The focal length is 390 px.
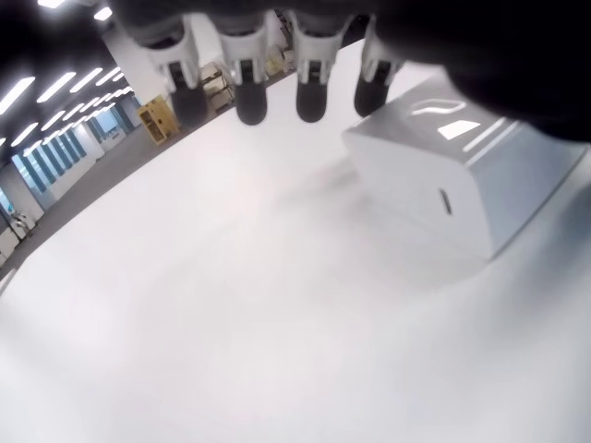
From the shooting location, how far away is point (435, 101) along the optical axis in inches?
3.26

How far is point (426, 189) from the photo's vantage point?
0.076m

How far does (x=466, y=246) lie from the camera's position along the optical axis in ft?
0.241

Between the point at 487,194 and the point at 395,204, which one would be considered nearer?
the point at 487,194

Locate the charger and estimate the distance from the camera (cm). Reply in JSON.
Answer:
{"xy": [461, 179], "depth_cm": 6.2}

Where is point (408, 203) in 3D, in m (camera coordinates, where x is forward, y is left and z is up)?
(0.088, -0.027, 0.005)

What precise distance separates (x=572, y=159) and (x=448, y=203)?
0.040 meters

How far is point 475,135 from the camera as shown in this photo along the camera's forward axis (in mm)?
64

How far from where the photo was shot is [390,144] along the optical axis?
3.03 inches

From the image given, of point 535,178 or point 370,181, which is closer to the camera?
point 535,178

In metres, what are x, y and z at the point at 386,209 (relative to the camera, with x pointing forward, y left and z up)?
(0.101, -0.025, 0.004)

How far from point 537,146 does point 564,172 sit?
0.052 feet

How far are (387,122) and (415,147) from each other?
0.018 m

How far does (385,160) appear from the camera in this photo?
84 millimetres

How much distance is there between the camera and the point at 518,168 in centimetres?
6.4

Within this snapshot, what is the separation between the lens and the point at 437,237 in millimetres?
83
